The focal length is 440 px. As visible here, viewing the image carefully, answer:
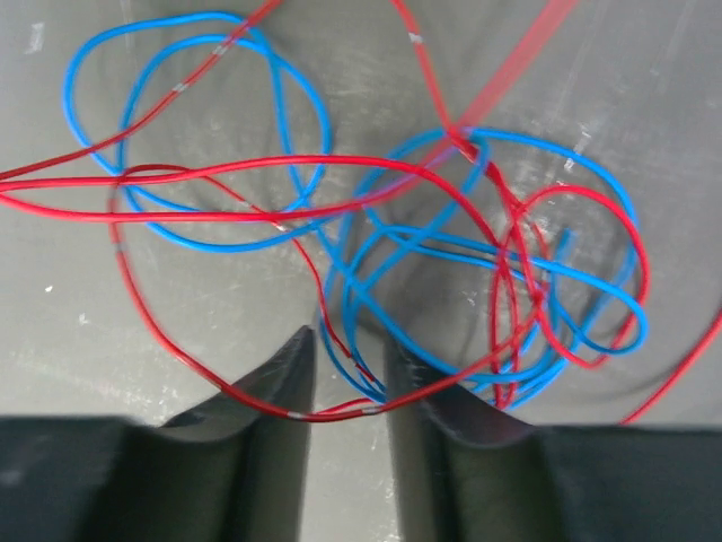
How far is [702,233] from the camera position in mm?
124

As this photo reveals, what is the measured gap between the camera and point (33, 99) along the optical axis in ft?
0.459

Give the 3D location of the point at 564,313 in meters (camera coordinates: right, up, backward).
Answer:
(0.064, -0.012, -0.139)

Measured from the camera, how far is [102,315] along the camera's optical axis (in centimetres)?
16.8

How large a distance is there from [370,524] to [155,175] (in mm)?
162

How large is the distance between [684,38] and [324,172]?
0.099 meters

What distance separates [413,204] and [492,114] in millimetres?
33

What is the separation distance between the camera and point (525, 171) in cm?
12.5

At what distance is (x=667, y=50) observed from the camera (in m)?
0.110

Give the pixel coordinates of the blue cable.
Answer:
(440, 243)

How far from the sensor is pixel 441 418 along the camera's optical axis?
2.98 inches

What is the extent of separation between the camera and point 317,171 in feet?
0.439

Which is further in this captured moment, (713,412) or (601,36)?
(713,412)

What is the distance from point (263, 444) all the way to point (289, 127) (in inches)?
3.81

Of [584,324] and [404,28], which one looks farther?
[584,324]

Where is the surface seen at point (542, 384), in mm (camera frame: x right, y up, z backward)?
(61, -37, -149)

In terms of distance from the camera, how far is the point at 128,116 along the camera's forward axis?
137mm

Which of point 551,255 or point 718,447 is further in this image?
point 551,255
